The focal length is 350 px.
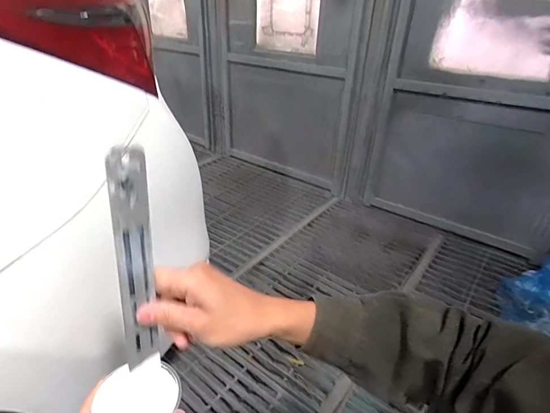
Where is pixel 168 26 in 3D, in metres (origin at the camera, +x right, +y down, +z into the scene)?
(-0.657, -1.104, 2.133)

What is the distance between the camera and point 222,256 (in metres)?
1.538

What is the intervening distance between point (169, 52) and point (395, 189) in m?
1.591

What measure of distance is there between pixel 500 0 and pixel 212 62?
1408 mm

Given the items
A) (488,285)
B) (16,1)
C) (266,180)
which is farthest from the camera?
(266,180)

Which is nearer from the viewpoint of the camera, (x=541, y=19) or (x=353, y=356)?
(x=353, y=356)

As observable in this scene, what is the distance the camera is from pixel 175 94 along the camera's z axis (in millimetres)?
2299

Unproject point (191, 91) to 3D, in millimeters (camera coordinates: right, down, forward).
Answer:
(-537, -738, 2238)

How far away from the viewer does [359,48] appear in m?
1.535

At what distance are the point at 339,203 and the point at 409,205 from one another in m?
0.355

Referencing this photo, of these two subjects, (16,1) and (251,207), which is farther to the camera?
(251,207)

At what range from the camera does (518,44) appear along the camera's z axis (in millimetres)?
1218

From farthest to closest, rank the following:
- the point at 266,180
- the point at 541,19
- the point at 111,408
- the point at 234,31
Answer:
the point at 266,180
the point at 234,31
the point at 541,19
the point at 111,408

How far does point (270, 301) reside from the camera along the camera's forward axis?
34.3cm

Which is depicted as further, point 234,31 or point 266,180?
point 266,180

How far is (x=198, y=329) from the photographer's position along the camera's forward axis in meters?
0.311

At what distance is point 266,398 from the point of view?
102.7 cm

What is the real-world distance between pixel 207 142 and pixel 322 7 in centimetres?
112.8

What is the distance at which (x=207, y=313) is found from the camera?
1.025 feet

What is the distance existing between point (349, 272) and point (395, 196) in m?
0.514

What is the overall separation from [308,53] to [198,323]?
167.7 centimetres

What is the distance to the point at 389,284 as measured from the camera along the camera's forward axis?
141.1 cm

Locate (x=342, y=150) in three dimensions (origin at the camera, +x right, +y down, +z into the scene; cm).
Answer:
(33.9, -28.2, 180.9)
